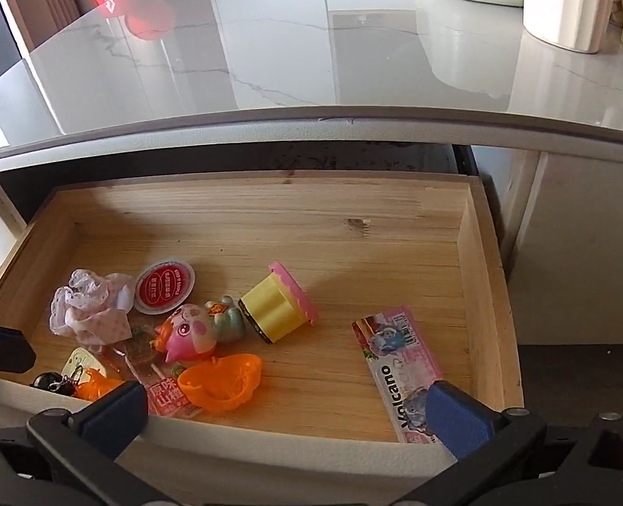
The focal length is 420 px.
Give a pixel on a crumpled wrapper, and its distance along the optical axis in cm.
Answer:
(89, 308), 30.3 cm

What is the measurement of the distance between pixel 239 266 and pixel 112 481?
308 mm

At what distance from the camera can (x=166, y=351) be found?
293 millimetres

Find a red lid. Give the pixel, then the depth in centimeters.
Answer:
[164, 288], 34.5 centimeters

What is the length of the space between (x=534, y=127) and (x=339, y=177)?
17.2 cm

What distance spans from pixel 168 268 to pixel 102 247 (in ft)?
0.318

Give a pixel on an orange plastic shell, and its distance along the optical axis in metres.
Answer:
(222, 378), 0.275 metres

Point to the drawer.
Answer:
(487, 272)

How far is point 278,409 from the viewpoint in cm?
27.3

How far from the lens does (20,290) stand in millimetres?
327

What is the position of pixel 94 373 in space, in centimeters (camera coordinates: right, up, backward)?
(-16.0, -8.7, -27.6)

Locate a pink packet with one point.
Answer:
(396, 356)

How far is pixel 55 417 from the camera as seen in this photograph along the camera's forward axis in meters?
0.076

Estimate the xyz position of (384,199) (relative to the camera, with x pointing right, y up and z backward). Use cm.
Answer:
(6.1, 4.5, -34.8)

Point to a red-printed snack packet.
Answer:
[168,394]

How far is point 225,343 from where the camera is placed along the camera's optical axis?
30.4 centimetres

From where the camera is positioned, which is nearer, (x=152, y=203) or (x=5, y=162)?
(x=5, y=162)

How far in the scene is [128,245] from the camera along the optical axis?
0.399 m

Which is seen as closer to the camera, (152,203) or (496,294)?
(496,294)

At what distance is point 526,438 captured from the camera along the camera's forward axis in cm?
7.4

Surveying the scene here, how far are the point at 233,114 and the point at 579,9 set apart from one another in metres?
0.269

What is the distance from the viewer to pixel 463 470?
65 mm

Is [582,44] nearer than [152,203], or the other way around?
[582,44]
